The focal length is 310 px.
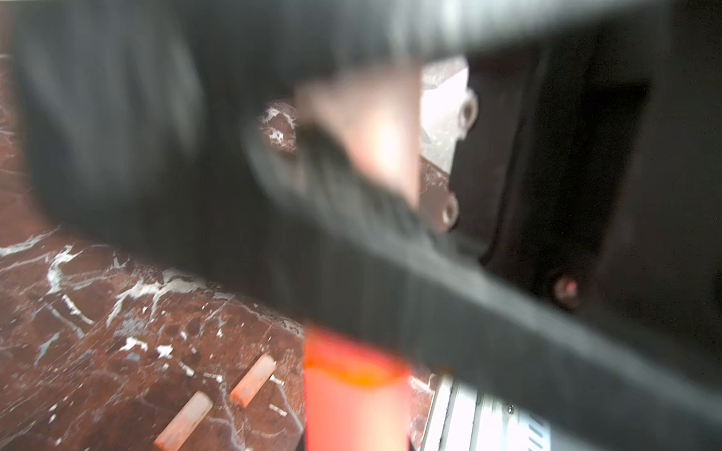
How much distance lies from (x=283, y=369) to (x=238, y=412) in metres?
0.045

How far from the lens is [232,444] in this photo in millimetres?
218

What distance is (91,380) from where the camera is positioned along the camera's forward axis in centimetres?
21.0

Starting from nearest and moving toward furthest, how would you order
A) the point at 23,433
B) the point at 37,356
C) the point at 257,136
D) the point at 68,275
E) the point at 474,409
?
the point at 257,136, the point at 23,433, the point at 37,356, the point at 68,275, the point at 474,409

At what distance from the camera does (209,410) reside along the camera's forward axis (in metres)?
0.223

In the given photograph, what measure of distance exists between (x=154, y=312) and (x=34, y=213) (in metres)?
0.135

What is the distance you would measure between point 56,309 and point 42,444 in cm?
8.6

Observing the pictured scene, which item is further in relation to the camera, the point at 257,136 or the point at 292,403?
the point at 292,403

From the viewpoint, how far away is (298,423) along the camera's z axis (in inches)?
9.59

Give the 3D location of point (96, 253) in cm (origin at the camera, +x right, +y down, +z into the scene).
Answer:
(-22.6, 2.3, 26.3)

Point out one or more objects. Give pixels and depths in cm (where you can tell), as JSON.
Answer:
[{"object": "pink-red pen", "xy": [353, 444], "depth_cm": 4.7}, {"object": "pale pen cap", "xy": [376, 129]}]

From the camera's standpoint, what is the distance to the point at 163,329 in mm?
248

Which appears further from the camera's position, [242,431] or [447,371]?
[242,431]

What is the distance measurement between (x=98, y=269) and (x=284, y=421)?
0.633ft

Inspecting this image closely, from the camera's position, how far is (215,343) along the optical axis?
256 mm

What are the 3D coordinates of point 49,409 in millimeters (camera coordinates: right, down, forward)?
(-199, 110, 193)

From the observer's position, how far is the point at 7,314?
0.215 meters

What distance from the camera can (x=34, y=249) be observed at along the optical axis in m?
0.247
